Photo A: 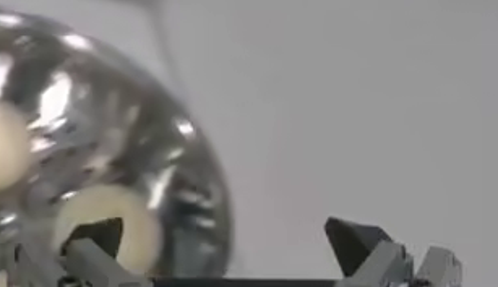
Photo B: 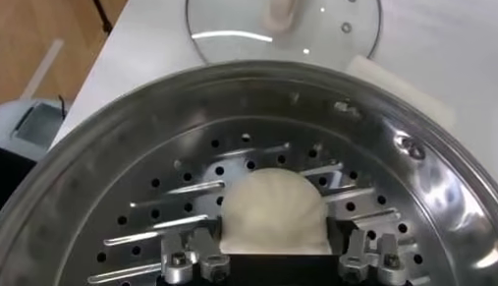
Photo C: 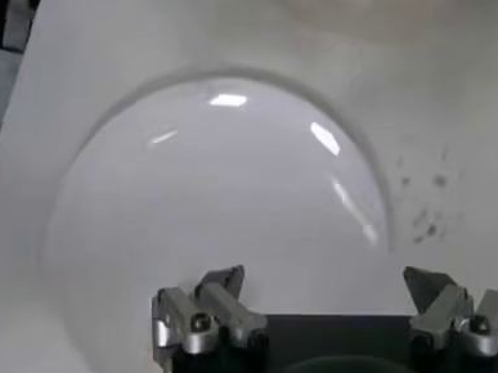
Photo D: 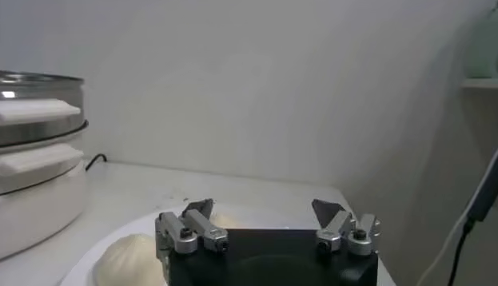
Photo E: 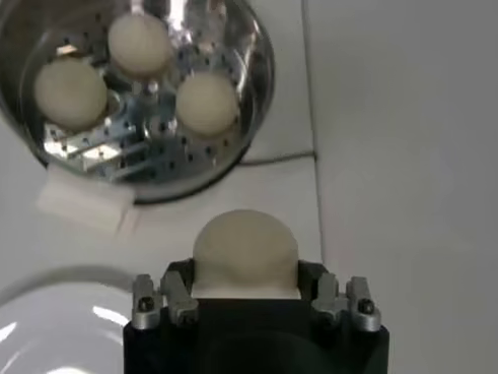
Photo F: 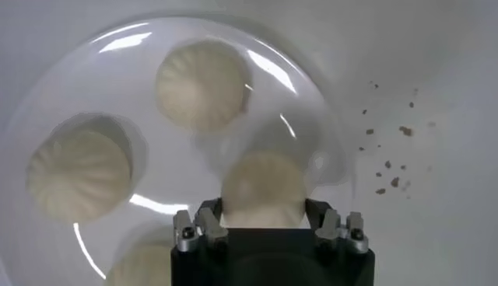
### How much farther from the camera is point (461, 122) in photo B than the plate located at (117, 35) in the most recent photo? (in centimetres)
19 centimetres.

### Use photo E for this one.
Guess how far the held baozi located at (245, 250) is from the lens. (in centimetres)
22 centimetres.

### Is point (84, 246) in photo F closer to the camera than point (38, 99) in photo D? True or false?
True.

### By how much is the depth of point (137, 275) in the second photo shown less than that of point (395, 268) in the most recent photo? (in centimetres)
4 centimetres.

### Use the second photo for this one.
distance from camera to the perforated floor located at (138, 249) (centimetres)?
24 centimetres.

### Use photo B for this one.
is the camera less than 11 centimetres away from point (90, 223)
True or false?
False.

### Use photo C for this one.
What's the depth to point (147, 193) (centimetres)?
43 centimetres.

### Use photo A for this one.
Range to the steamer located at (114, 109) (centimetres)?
44 centimetres.

